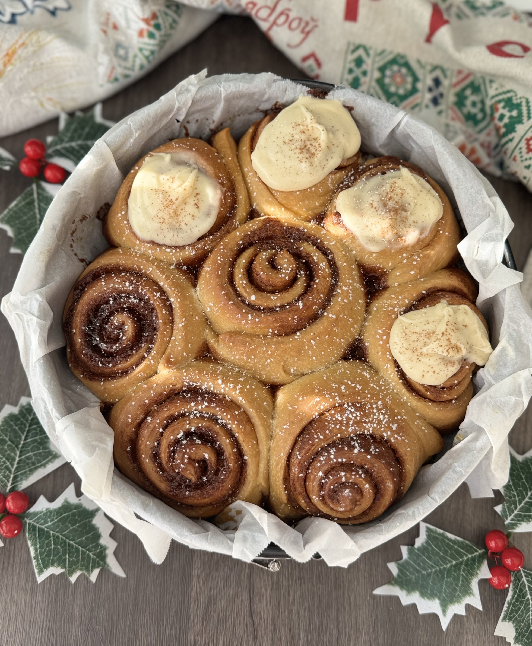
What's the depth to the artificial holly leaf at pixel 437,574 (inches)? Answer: approx. 19.0 inches
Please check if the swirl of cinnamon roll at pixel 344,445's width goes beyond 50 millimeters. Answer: yes
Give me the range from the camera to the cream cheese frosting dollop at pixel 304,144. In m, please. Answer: approx. 0.461 meters
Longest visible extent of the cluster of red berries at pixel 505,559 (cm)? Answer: approx. 3.1 centimeters
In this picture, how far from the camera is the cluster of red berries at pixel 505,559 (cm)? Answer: approx. 48.0 centimeters
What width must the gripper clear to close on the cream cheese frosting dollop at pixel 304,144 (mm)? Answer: approx. 56 millimeters
